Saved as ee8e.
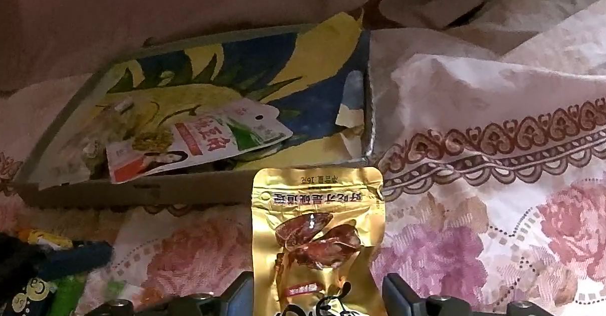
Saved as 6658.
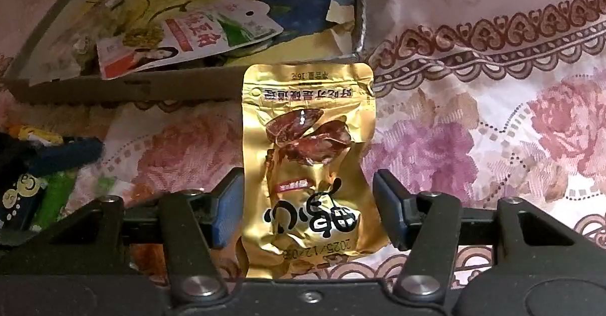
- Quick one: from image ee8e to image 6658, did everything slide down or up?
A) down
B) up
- B
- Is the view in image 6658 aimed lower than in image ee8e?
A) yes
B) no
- A
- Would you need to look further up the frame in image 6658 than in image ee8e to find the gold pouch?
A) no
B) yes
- B
